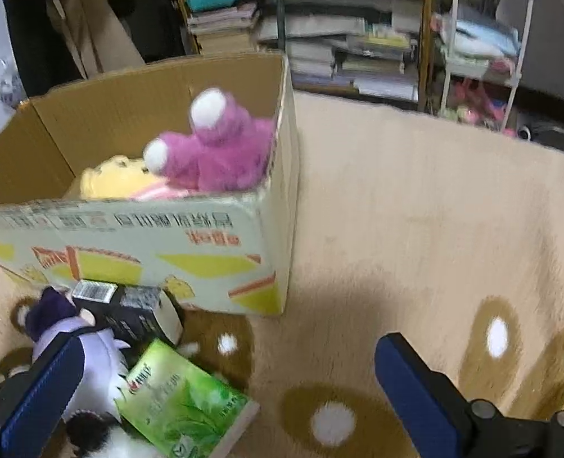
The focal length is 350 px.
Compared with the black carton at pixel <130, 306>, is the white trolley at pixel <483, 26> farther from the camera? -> yes
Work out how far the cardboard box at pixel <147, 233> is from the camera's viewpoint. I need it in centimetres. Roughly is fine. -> About 16 centimetres from the camera.
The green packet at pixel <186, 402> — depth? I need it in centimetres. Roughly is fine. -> The camera is 16 centimetres from the green packet at pixel <186, 402>.
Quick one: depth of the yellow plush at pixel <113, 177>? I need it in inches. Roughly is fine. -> I'd say 10 inches.
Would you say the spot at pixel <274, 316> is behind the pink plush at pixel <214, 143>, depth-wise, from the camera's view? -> yes
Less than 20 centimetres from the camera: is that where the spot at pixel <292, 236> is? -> no
